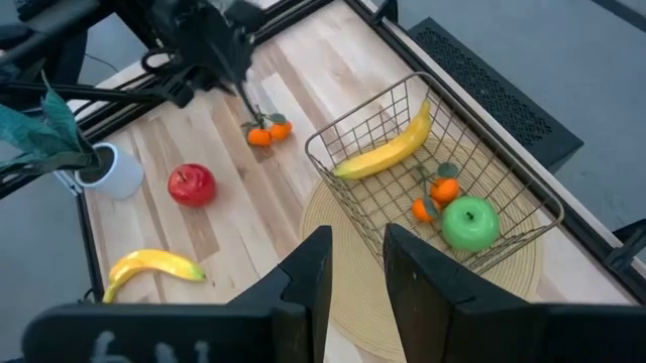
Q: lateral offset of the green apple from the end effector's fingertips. I'd say 19.2 cm right.
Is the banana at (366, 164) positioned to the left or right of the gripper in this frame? Right, I think.
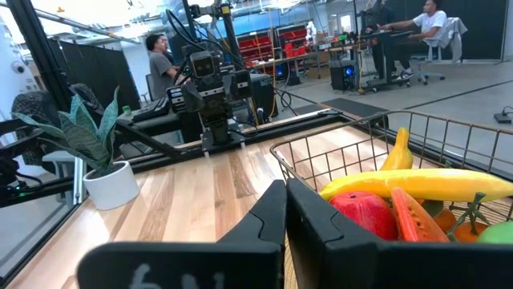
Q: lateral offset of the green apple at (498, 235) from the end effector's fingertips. I'd say 19.0 cm right.
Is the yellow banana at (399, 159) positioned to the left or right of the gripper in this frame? Right, I think.
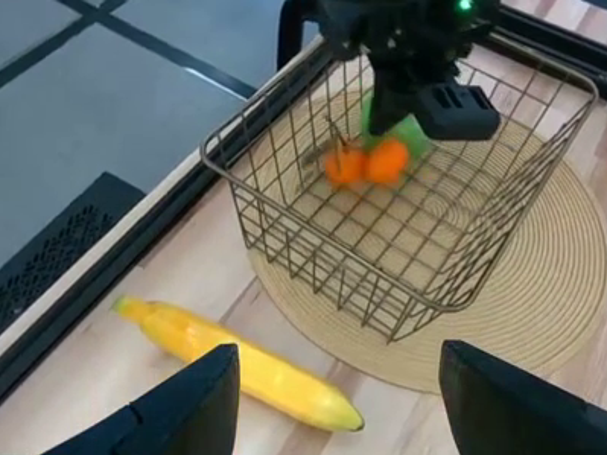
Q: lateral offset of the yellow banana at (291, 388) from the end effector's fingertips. I'd say 1.3 cm left.
